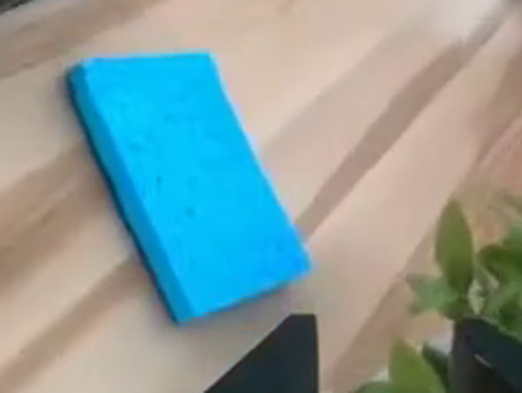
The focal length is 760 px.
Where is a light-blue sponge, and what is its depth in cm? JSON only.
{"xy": [209, 223], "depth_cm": 31.1}
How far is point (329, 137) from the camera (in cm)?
38.4
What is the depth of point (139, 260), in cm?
30.3
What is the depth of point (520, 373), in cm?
8.5
